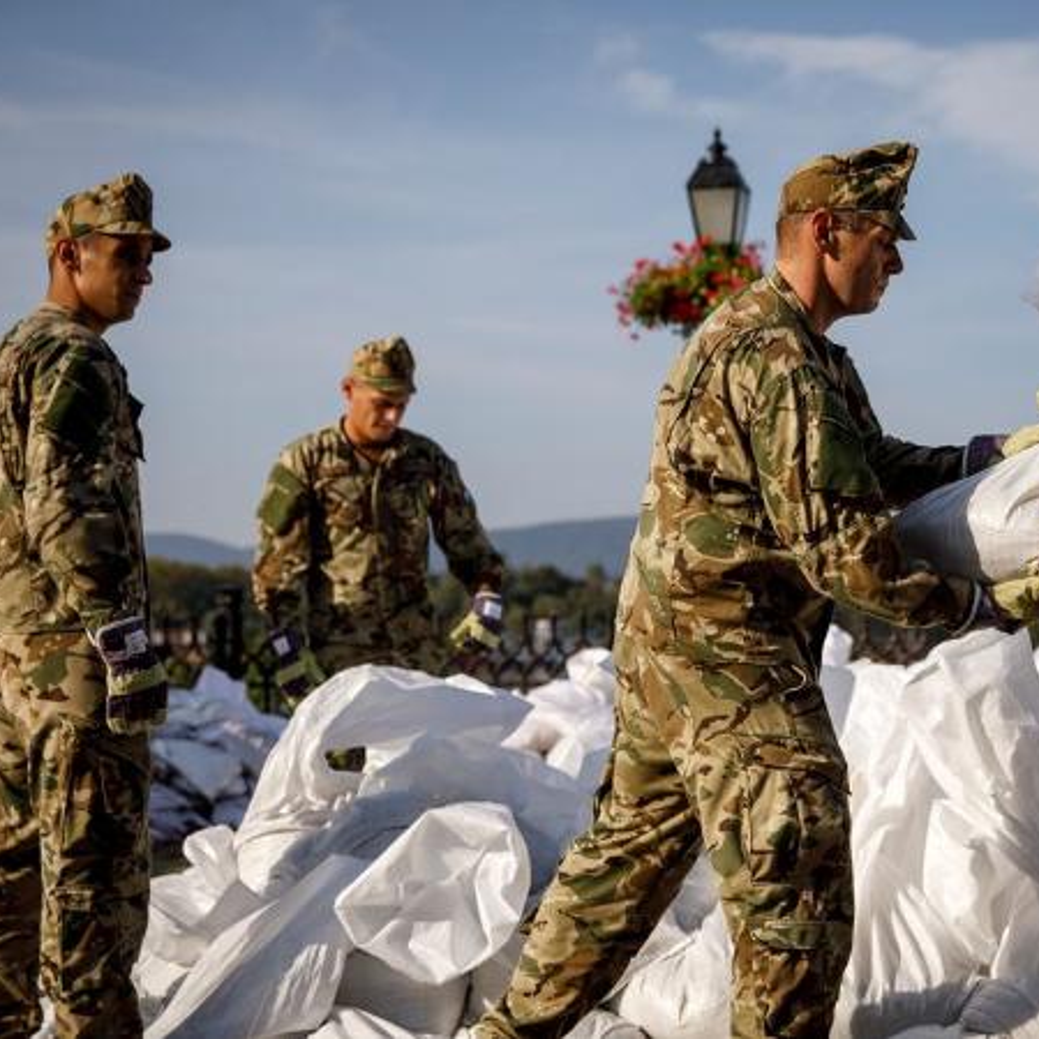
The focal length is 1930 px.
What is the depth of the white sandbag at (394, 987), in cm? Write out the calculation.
Edges: (340, 980), (464, 1011)
Physical size: about 34.3 cm
Size in pixels = sqrt((464 - 340)^2 + (1011 - 980)^2) = 128 px
Distance = focal length * physical size / size in pixels = 1930 * 34.3 / 128 = 517.2 cm
